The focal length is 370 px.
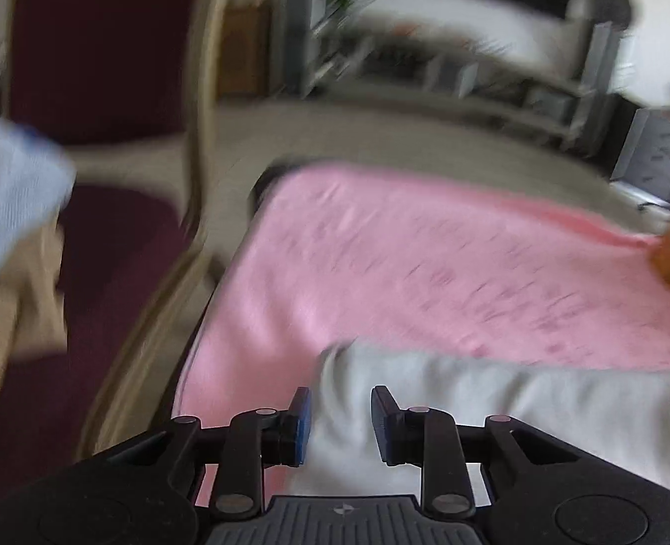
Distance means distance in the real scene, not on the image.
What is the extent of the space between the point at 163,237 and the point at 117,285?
7.2 cm

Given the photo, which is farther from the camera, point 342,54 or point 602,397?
point 342,54

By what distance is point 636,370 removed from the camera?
0.260 meters

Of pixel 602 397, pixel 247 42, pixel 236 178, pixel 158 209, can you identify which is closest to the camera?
pixel 602 397

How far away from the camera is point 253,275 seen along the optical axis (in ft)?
1.017

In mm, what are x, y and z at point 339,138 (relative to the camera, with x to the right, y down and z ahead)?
(19, -606, 1596)

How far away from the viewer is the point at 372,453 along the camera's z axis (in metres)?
0.182

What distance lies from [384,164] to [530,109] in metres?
1.226

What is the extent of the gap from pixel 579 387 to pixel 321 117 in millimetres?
1830

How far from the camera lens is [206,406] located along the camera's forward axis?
0.701ft

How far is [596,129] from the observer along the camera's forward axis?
5.912 feet

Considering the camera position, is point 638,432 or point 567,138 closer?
point 638,432

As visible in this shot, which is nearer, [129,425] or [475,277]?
[129,425]

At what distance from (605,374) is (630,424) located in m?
0.053

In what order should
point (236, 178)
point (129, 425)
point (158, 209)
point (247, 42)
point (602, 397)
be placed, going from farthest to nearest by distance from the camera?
point (247, 42), point (236, 178), point (158, 209), point (602, 397), point (129, 425)

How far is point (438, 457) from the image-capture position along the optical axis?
72 mm

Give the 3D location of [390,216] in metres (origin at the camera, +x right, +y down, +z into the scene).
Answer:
(0.060, -0.062, 0.402)

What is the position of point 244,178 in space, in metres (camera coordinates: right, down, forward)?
(-0.314, -0.332, 1.241)

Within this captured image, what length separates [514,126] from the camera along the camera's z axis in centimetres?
202.5

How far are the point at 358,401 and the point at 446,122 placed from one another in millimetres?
2149

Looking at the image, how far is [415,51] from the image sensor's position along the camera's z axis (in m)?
1.836

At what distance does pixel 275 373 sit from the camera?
0.238 m

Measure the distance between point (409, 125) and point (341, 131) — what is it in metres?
0.430
